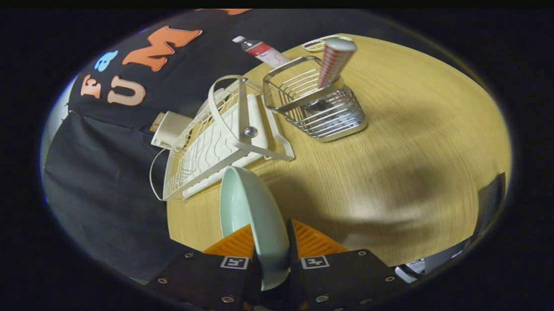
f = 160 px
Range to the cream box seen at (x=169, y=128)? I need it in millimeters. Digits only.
569
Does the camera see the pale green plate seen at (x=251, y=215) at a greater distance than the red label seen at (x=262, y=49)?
no
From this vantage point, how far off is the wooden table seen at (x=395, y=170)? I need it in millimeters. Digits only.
136
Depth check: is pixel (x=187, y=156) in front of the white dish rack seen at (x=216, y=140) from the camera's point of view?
no
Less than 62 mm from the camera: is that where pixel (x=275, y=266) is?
no
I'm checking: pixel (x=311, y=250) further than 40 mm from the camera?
yes
